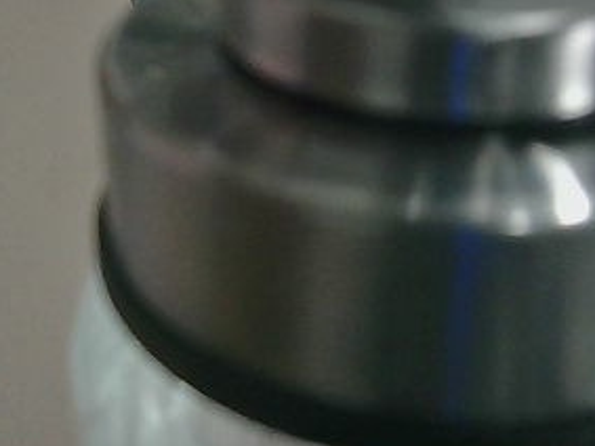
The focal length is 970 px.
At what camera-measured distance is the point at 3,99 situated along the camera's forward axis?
0.45 m

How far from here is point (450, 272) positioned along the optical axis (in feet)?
0.81

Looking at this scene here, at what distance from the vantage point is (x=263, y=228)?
0.25 m

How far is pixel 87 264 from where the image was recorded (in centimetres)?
48.8
